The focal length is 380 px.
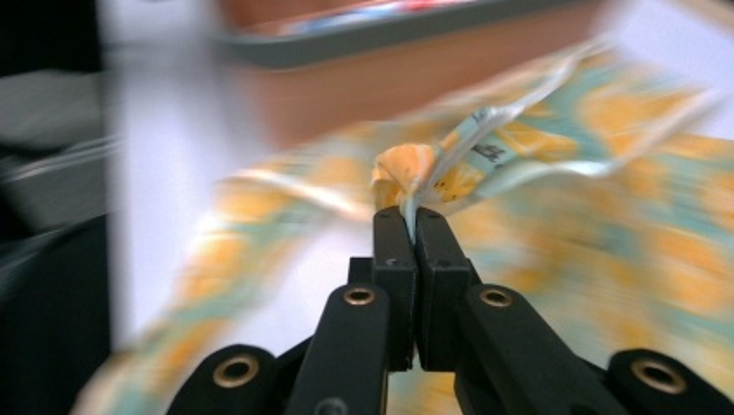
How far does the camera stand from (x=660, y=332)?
0.177 meters

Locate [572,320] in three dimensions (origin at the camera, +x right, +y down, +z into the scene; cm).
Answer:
(10.1, 5.6, 18.3)

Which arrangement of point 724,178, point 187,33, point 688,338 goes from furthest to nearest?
1. point 187,33
2. point 724,178
3. point 688,338

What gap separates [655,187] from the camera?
0.741ft

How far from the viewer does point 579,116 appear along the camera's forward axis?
251mm

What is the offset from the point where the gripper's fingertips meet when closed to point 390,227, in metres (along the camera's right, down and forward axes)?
(-0.003, -0.001, -0.017)

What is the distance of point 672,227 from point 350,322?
22.9 centimetres

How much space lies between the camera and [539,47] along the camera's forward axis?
9.69 inches

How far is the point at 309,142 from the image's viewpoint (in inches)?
9.53

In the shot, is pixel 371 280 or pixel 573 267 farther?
pixel 573 267

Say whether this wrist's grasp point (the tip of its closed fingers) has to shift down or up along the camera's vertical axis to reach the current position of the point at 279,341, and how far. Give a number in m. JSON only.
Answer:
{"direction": "down", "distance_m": 0.059}

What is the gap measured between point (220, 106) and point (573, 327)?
10.80 inches

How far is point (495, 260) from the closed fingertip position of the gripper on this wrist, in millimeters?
111

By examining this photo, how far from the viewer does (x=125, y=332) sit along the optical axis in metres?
0.190

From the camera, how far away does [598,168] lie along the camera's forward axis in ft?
0.750

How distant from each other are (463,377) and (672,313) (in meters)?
0.174

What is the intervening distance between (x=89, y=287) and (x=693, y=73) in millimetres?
475

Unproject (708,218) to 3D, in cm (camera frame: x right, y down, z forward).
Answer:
(19.5, 0.7, 21.2)

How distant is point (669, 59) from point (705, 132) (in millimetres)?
88

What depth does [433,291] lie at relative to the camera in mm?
74

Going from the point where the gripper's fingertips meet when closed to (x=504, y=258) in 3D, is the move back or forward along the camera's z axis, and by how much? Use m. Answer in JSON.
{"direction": "forward", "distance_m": 0.090}

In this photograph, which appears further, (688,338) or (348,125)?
(348,125)

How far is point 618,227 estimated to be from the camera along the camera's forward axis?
0.211 meters

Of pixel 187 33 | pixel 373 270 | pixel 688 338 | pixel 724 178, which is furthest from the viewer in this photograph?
pixel 187 33

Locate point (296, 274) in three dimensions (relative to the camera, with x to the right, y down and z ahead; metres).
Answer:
(-0.038, 0.037, 0.206)

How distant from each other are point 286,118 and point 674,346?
0.229 m

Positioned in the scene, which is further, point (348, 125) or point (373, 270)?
point (348, 125)
